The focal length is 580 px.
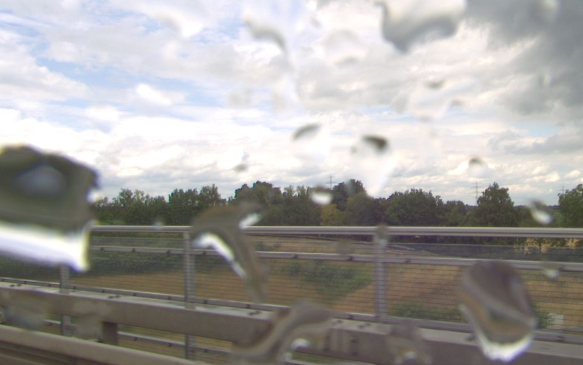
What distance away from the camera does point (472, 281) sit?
6894 centimetres

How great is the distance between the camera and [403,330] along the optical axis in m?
40.7

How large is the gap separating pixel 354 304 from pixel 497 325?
60.3ft

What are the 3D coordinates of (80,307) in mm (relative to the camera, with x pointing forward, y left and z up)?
(4250, 1443, -843)

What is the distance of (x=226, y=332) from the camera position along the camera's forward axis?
142ft

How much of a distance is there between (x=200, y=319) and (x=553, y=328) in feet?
92.8

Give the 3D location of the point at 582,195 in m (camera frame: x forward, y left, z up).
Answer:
(74.64, -40.08, -1.59)

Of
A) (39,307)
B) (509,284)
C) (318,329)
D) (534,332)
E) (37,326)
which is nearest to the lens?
(39,307)

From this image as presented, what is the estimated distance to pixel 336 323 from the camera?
4356 cm

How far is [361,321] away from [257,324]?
9.62m

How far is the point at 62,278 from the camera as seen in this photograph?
646cm

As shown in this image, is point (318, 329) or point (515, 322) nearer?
point (515, 322)

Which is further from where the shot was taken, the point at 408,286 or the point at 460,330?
the point at 408,286

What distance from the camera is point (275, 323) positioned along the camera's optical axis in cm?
4538

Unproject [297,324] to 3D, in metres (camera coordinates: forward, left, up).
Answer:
(45.48, -0.53, -10.78)

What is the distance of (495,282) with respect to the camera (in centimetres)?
6719

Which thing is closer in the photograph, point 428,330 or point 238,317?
point 428,330

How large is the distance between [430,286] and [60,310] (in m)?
66.8

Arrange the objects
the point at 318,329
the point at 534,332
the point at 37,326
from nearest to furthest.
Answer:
the point at 37,326
the point at 534,332
the point at 318,329

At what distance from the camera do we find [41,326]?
6995mm

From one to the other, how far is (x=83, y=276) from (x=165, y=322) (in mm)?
43429

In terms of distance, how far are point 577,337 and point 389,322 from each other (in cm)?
1348

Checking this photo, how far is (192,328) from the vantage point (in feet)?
155
